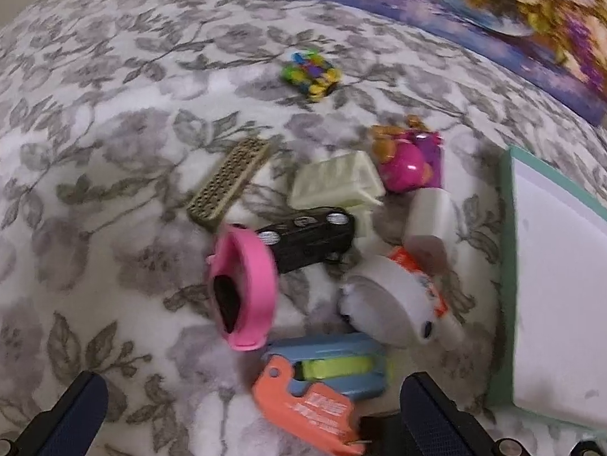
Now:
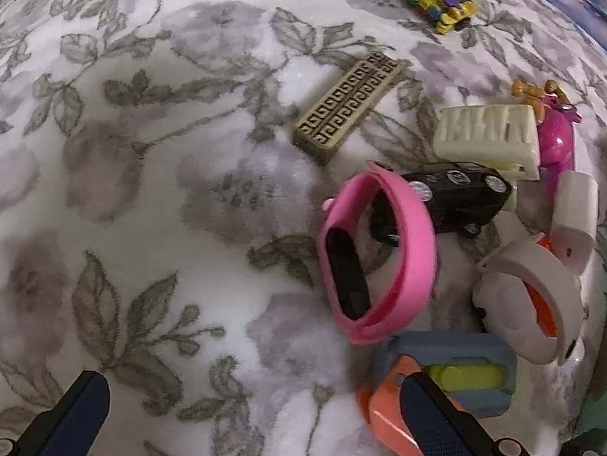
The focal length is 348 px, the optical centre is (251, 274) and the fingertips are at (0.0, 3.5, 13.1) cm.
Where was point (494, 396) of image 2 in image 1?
[368, 379]
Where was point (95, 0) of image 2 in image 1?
[45, 113]
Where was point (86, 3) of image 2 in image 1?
[38, 116]
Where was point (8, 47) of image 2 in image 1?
out of view
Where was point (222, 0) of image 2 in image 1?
[139, 109]
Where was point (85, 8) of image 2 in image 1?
[37, 121]
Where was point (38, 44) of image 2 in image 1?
[4, 152]
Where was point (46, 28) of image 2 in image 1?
[8, 137]
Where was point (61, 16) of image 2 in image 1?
[19, 127]
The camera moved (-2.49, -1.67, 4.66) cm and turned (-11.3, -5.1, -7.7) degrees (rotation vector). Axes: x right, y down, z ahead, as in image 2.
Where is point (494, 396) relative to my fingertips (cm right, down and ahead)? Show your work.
In image 1: (368, 379)
Lens distortion: too large to triangulate
Estimated depth ~ 8.7 cm
Right of the camera ~ 7.9 cm
Down from the camera ~ 3.9 cm
Offset = (right, down, depth) - fingertips = (7.9, 3.9, 8.7) - (0.0, 3.5, 13.1) = (7.9, 0.4, -4.4) cm
Between the fingers? no
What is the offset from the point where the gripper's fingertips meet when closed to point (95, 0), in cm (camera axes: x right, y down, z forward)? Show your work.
In image 1: (45, 113)
Lens distortion: too large to triangulate
Estimated depth ~ 14.1 cm
Right of the camera ~ -9.2 cm
Down from the camera ~ -16.1 cm
Offset = (right, down, depth) - fingertips = (-9.2, -16.1, 14.1) - (0.0, 3.5, 13.1) = (-9.2, -19.6, 1.0) cm
Between the fingers? no
